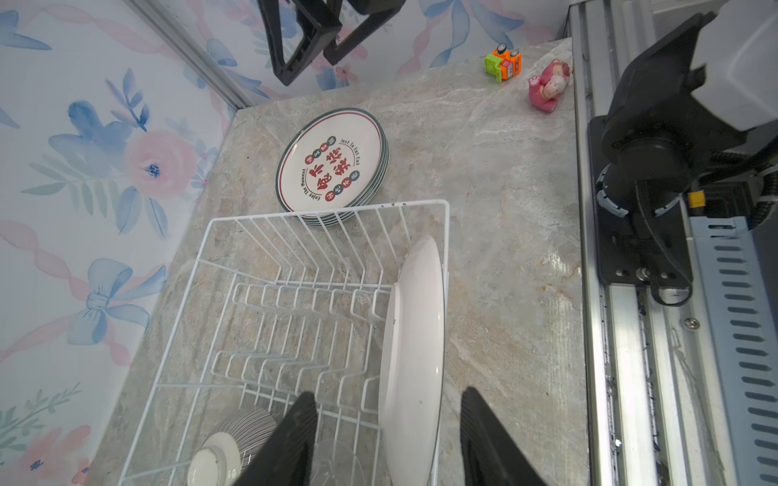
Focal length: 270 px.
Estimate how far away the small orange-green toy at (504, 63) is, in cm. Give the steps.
Physical size ~ 4.7 cm
Edge pixels: (493, 51), (515, 76)
Size in pixels = sqrt((515 - 493)**2 + (76 - 51)**2) = 33 px
Distance = focal length * physical size / size in pixels = 270 * 4.7 / 33 = 38.5 cm
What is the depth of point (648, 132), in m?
0.203
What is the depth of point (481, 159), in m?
0.388
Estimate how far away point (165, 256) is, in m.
0.586
